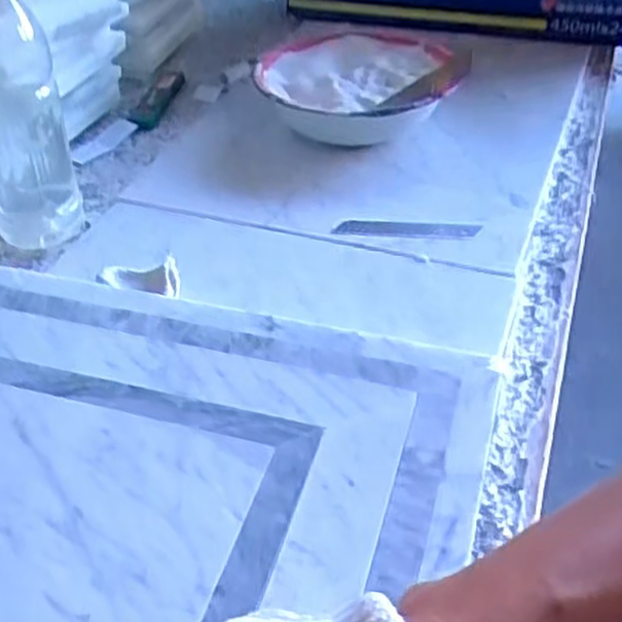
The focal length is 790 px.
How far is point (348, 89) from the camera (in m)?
0.671
